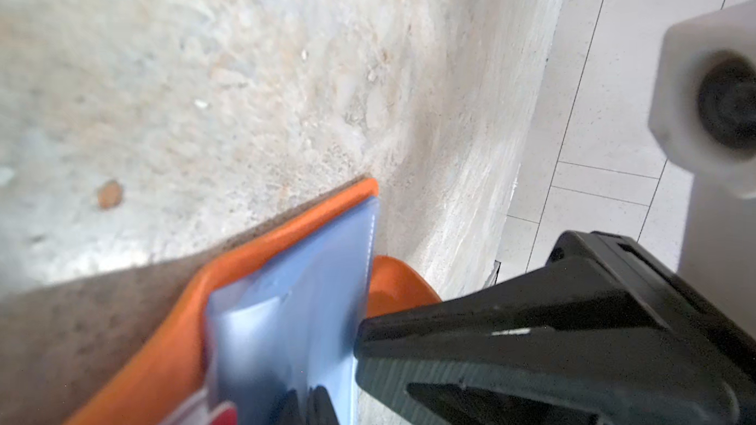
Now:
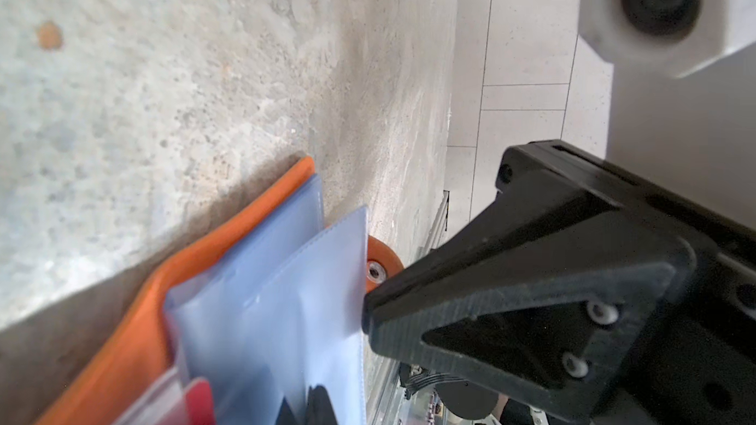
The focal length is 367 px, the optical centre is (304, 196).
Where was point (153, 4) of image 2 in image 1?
[222, 142]
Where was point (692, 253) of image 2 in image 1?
moved
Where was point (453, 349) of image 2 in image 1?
moved
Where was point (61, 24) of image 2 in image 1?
[124, 182]
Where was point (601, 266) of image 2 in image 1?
moved
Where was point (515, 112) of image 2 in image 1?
[590, 197]
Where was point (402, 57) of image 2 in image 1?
[473, 139]
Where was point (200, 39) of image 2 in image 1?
[264, 166]
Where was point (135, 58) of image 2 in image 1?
[193, 198]
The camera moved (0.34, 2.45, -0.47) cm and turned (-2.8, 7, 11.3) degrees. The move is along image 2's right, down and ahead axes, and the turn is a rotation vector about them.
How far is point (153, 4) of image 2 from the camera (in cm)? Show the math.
Same point in image 1: (222, 142)
Lens distortion: small, but non-square pixels can throw off triangulation
Estimated depth: about 6.6 cm
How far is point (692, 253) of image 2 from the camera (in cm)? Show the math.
Same point in image 1: it moved, so can't triangulate
Estimated depth: about 9.4 cm
